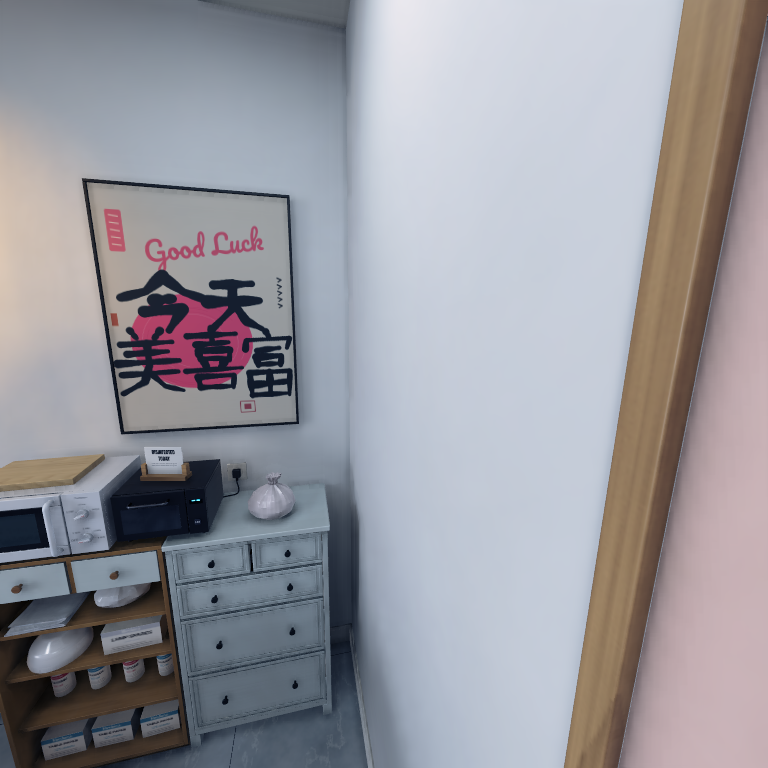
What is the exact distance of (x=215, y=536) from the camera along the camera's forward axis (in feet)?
4.30

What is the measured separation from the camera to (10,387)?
1.36 meters

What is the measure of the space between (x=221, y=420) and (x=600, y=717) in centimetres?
156.2

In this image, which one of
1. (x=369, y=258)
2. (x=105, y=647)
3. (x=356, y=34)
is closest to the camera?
(x=369, y=258)

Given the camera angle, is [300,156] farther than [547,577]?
Yes

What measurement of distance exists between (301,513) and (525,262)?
140.2 cm

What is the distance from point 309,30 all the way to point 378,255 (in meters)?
1.13

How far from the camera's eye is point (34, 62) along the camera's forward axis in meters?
1.19

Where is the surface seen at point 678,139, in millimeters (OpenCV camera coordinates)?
(151, -126, 178)

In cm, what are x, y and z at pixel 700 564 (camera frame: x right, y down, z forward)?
(17.3, 9.9, 18.9)

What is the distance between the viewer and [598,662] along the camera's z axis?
241 millimetres

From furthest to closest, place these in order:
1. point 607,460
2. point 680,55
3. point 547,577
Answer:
point 547,577 > point 607,460 > point 680,55

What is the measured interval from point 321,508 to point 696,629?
1443 mm

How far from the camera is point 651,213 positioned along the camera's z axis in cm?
19.4

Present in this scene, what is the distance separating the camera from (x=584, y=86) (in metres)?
0.26

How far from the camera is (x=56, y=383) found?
1392 millimetres

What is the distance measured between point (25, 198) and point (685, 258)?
6.247 ft

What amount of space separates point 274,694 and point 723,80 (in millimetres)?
2100

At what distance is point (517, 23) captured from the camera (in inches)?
12.89

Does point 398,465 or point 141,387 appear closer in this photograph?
point 398,465

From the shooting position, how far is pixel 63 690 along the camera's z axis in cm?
141.0

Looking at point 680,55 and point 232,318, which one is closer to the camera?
point 680,55

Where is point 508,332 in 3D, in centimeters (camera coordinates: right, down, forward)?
(12.9, -5.3, 36.0)
